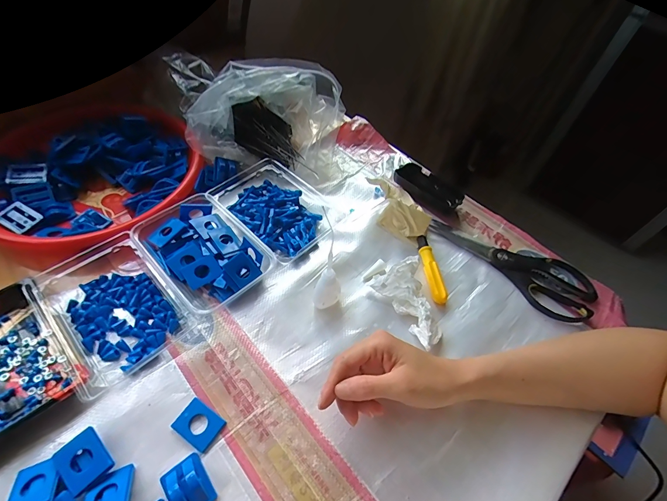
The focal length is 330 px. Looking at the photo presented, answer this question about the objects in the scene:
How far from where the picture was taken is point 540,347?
1.137ft

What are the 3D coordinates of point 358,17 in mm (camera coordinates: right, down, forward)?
(95, -893, 1282)

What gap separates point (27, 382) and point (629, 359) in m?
0.610

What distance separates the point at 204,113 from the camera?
520 millimetres

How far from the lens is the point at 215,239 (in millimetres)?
428

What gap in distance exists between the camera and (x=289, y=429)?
1.070 feet

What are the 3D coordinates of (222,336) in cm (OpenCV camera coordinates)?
(-12.7, 9.8, 38.0)

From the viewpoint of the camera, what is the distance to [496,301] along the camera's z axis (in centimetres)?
43.3

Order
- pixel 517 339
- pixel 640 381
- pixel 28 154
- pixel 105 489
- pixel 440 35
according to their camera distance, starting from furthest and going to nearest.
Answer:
pixel 440 35, pixel 28 154, pixel 517 339, pixel 640 381, pixel 105 489

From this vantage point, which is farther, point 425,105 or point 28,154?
point 425,105

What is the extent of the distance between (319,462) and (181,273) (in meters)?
0.254

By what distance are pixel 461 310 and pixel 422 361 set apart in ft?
0.450

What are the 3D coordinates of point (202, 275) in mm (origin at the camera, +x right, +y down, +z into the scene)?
(-159, 30, 407)

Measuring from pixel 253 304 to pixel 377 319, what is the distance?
0.503 feet

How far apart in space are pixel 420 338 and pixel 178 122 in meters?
0.509

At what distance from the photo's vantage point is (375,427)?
0.332m

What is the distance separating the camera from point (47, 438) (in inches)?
12.27

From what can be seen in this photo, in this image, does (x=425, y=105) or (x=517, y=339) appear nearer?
(x=517, y=339)

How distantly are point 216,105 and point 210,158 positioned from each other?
3.16 inches

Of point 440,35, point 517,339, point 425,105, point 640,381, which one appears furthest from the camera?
point 425,105

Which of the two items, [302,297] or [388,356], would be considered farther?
[302,297]

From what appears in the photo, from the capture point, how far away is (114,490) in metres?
0.281

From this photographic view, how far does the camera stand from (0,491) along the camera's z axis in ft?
0.935
